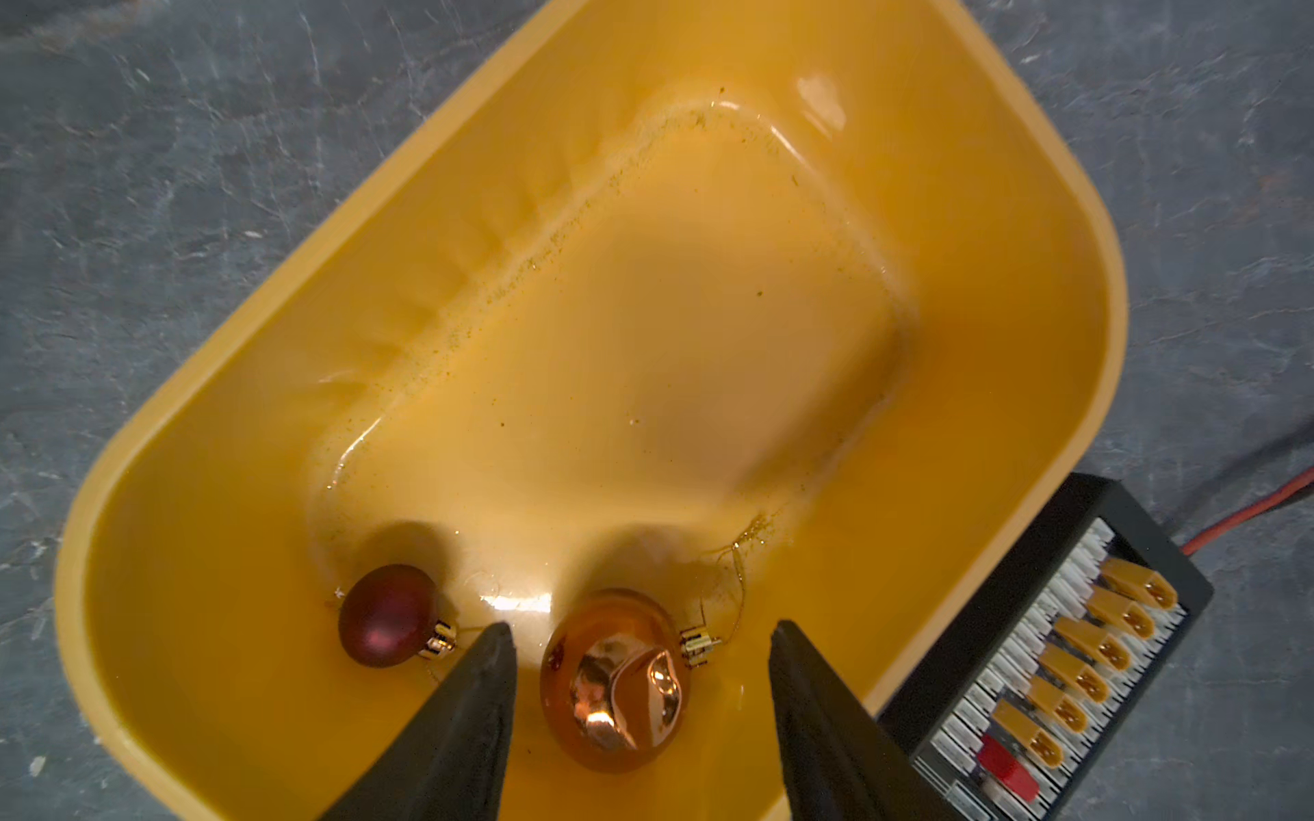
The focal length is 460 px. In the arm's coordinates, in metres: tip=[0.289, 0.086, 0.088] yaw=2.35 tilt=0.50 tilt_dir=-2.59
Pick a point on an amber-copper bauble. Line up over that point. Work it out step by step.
Amber-copper bauble: pixel (613, 685)
Where the gripper would land: (624, 548)
Offset right in the picture ≈ -0.005 m
Offset up in the picture ≈ -0.025 m
Picture right, in the arm's axes = (cos(yaw), sin(yaw)) = (cos(2.35), sin(2.35)) = (-0.703, 0.711)
Picture up, in the arm's axes = (-sin(yaw), cos(yaw)) = (-0.711, -0.703)
Move = offset right × picture right + offset up × picture up = -0.005 × (-0.703, 0.711) + (-0.025) × (-0.711, -0.703) = (0.021, 0.014) m
New position = tip + move = (0.289, 0.086) + (0.021, 0.014) = (0.310, 0.100) m
Distance to move = √(0.021² + 0.014²) = 0.025 m
Already lined up (within 0.02 m)? 0.025 ≥ 0.02, so no
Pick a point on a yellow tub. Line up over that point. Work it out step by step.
Yellow tub: pixel (727, 269)
Where the gripper would land: (624, 548)
Offset right in the picture ≈ 0.039 m
Offset up in the picture ≈ 0.099 m
Picture right, in the arm's axes = (cos(yaw), sin(yaw)) = (cos(2.35), sin(2.35)) = (-0.703, 0.711)
Picture up, in the arm's axes = (-sin(yaw), cos(yaw)) = (-0.711, -0.703)
Move = offset right × picture right + offset up × picture up = 0.039 × (-0.703, 0.711) + 0.099 × (-0.711, -0.703) = (-0.098, -0.042) m
New position = tip + move = (0.289, 0.086) + (-0.098, -0.042) = (0.191, 0.044) m
Distance to move = √((-0.098)² + (-0.042)²) = 0.107 m
Already lined up (within 0.02 m)? 0.107 ≥ 0.02, so no
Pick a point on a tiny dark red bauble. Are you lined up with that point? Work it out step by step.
Tiny dark red bauble: pixel (390, 605)
Where the gripper would land: (624, 548)
Offset right in the picture ≈ -0.073 m
Offset up in the picture ≈ -0.007 m
Picture right, in the arm's axes = (cos(yaw), sin(yaw)) = (cos(2.35), sin(2.35)) = (-0.703, 0.711)
Picture up, in the arm's axes = (-sin(yaw), cos(yaw)) = (-0.711, -0.703)
Move = offset right × picture right + offset up × picture up = -0.073 × (-0.703, 0.711) + (-0.007) × (-0.711, -0.703) = (0.056, -0.047) m
New position = tip + move = (0.289, 0.086) + (0.056, -0.047) = (0.345, 0.039) m
Distance to move = √(0.056² + (-0.047)²) = 0.073 m
Lined up (within 0.02 m)? 0.073 ≥ 0.02, so no
